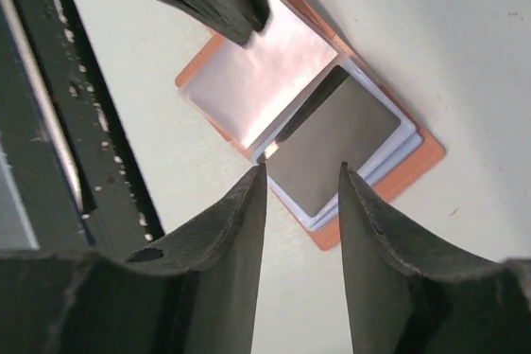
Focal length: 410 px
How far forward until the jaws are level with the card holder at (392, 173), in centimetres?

roughly 5.7 cm

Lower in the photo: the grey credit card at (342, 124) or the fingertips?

the fingertips

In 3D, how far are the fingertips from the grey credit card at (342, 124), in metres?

roughly 0.107 m

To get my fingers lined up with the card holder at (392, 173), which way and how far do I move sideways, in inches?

right 2.2 in

